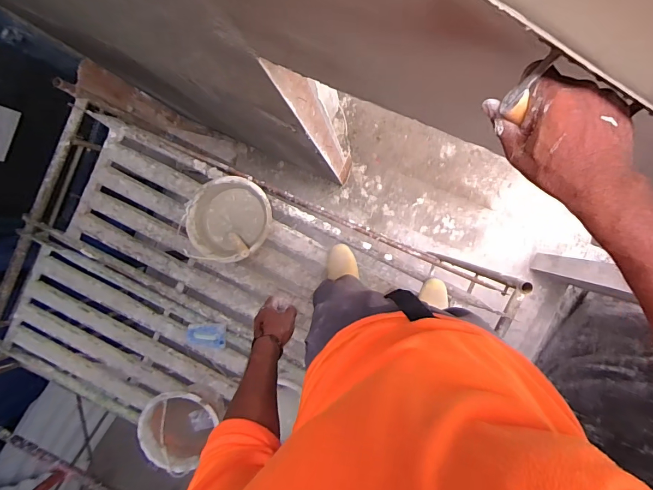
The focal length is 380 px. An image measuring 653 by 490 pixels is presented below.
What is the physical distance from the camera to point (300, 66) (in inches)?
29.90

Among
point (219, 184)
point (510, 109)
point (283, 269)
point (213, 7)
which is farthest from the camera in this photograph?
point (283, 269)

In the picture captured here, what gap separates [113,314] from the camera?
5.237 ft

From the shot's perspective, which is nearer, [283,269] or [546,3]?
[546,3]

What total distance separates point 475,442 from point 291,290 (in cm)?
121.1

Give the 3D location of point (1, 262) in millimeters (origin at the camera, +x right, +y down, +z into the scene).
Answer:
(-1646, 90, 1925)

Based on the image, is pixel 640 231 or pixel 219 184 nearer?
pixel 640 231

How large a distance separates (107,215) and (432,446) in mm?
1556

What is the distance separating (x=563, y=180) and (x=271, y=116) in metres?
1.268

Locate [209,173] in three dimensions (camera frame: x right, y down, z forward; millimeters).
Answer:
(-441, -269, 1435)

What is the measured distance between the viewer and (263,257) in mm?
1446

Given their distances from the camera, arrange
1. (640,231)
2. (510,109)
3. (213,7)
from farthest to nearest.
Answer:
(213,7) → (510,109) → (640,231)

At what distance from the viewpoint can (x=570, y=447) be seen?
260 mm

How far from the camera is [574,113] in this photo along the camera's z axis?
1.017 feet

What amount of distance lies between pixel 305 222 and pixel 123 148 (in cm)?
76.0

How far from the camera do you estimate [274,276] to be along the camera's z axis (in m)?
1.454

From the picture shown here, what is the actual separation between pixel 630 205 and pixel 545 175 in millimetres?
66

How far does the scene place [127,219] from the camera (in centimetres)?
148.4

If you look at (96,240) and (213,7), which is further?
(96,240)

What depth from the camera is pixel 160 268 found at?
59.38 inches

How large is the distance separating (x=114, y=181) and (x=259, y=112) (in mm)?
628

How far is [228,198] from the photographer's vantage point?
1310 mm

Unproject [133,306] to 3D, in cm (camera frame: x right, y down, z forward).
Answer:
(-78.2, 25.2, 154.1)
